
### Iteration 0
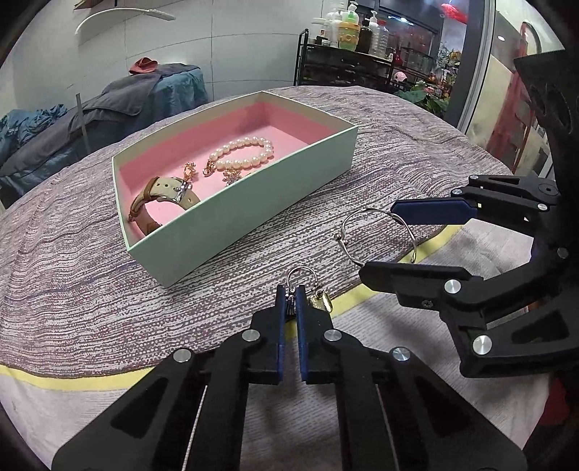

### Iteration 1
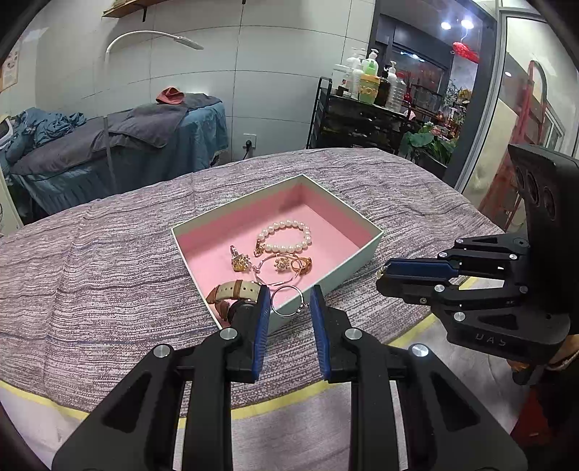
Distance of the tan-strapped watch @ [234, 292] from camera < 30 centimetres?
Yes
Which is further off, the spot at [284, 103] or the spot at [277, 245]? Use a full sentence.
Measured from the camera, the farther of the spot at [284, 103] and the spot at [277, 245] is the spot at [284, 103].
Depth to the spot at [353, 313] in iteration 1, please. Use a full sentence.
Along the camera's viewing axis, the spot at [353, 313] in iteration 1 is 21.8 centimetres out.
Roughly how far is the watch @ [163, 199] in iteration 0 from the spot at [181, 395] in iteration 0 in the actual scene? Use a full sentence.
The distance from the watch @ [163, 199] in iteration 0 to the spot at [181, 395] in iteration 0 is 10.4 centimetres.
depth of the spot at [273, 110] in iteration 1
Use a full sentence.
The spot at [273, 110] in iteration 1 sits 118.1 centimetres from the camera.
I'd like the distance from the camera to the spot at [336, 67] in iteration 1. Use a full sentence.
The z-distance from the camera to the spot at [336, 67] in iteration 1 is 79.0 centimetres.
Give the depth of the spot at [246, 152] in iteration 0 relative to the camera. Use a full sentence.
The distance between the lens and the spot at [246, 152] in iteration 0 is 23.3 centimetres.
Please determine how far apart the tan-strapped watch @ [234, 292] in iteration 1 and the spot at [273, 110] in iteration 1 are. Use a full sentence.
The spot at [273, 110] in iteration 1 lies at a distance from the tan-strapped watch @ [234, 292] in iteration 1 of about 127.9 centimetres.
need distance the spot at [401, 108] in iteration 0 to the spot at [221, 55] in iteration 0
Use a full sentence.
A string stretched from the spot at [401, 108] in iteration 0 to the spot at [221, 55] in iteration 0 would measure 111.0 centimetres.
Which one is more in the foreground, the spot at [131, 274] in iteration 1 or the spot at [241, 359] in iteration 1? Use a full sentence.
Of the spot at [131, 274] in iteration 1 and the spot at [241, 359] in iteration 1, the camera is closer to the spot at [241, 359] in iteration 1.
